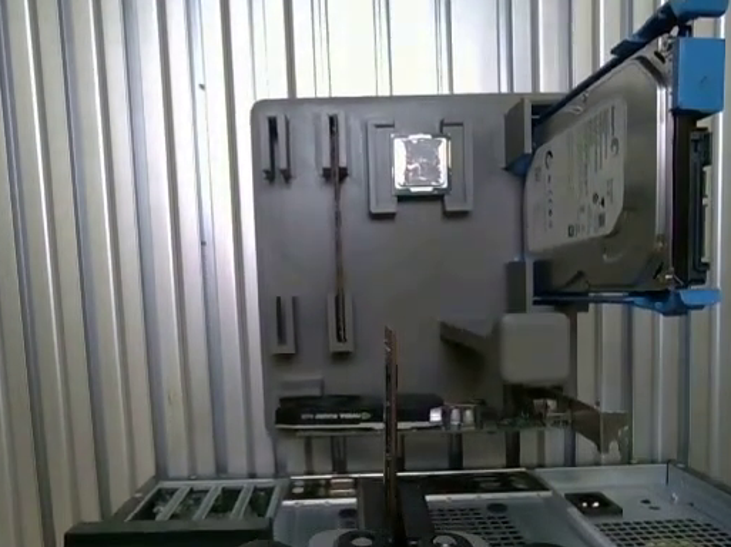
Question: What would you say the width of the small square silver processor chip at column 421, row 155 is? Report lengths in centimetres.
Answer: 3.4 cm.

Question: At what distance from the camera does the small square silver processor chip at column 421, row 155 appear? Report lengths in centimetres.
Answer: 34.2 cm.

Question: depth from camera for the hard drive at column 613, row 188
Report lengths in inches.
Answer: 9.8 in.

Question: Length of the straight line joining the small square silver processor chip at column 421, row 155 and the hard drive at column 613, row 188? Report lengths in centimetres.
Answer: 12.7 cm.

